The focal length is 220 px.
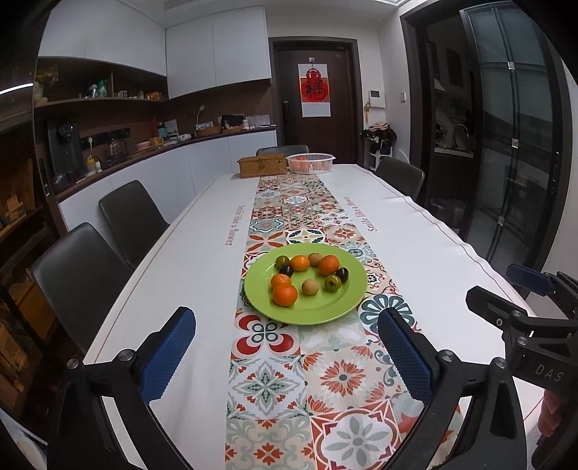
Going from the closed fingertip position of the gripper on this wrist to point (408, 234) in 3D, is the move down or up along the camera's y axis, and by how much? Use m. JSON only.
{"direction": "up", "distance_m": 0.067}

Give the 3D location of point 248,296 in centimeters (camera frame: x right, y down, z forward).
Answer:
(-6.4, 8.4, 36.1)

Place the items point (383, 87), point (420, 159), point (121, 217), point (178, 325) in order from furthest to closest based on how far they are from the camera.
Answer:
point (383, 87) → point (420, 159) → point (121, 217) → point (178, 325)

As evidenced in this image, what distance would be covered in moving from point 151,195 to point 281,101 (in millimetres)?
1755

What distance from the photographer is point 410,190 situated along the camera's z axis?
29.91 inches

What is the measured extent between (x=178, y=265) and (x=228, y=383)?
335 millimetres

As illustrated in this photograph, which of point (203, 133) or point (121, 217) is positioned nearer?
point (121, 217)

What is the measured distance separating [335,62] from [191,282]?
2.73 metres

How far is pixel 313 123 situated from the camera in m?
2.27

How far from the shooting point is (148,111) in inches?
66.02

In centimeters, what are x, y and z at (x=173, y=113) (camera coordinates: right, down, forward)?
(-123.8, -145.8, 189.6)

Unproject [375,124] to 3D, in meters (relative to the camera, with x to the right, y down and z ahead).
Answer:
(0.992, -1.358, 2.070)

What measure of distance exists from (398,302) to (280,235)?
0.33 meters

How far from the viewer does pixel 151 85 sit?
4.842 ft

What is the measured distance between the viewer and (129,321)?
1.105 ft

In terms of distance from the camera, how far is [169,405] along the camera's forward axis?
0.684ft

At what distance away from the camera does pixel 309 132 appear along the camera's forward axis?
232.9 cm

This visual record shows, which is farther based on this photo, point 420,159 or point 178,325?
point 420,159

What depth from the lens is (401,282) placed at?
15.08 inches

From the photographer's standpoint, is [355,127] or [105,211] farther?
[355,127]

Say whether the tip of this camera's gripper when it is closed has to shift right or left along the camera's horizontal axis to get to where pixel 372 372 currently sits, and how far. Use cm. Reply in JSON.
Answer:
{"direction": "right", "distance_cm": 11.4}

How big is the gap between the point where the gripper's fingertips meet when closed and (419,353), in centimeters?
8.1

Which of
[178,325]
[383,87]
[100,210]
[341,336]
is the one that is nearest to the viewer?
[178,325]

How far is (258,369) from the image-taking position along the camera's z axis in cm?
26.5

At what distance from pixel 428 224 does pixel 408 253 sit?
20.2 centimetres

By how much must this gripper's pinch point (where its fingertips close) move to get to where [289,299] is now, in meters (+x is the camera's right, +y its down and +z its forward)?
(0.005, 0.048, 0.208)

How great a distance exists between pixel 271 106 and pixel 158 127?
4.189 ft
